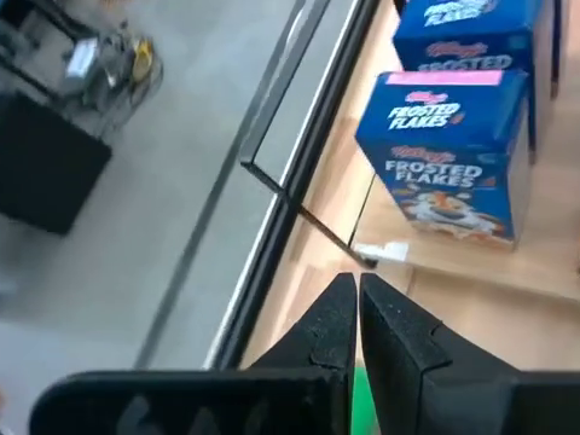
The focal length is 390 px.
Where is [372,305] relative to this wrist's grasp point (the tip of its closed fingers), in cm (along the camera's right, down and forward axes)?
(-0.1, -0.1, -2.5)

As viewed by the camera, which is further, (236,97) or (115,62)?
(115,62)

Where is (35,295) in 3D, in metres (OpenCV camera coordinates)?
(-1.435, 0.443, 2.318)

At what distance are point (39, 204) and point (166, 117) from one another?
0.83 metres

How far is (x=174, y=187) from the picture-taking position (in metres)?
2.06

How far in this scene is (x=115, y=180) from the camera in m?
2.40

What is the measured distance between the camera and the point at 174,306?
1708mm

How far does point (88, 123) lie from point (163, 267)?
1624 mm

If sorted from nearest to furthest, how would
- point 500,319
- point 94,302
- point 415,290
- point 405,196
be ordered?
point 405,196, point 500,319, point 415,290, point 94,302

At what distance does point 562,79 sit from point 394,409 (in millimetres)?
307

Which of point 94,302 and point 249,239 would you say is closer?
point 249,239

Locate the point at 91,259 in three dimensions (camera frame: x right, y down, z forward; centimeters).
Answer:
(-106.0, 22.5, 217.8)

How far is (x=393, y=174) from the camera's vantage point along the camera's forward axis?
0.704 feet

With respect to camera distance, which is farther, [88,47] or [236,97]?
[88,47]

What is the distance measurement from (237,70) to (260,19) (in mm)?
378

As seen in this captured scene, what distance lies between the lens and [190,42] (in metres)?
2.65

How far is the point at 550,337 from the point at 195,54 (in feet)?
8.79

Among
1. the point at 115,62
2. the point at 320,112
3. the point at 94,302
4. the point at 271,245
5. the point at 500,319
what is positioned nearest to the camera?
the point at 500,319

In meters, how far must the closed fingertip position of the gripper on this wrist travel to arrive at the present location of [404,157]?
0.10

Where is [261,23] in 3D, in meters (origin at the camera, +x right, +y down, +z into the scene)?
(-0.161, -1.128, 2.299)

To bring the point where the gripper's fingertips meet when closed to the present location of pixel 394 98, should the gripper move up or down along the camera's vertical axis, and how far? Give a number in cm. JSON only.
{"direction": "up", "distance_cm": 7.8}

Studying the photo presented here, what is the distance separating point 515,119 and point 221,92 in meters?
2.20

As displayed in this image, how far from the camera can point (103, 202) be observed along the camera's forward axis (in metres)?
2.37

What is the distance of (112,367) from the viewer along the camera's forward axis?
174.8 cm

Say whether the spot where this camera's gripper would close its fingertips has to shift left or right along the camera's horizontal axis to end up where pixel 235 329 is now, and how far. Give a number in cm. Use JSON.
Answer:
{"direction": "left", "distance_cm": 7.0}

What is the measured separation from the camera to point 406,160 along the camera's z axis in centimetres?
19.4

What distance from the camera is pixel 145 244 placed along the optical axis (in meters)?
1.99
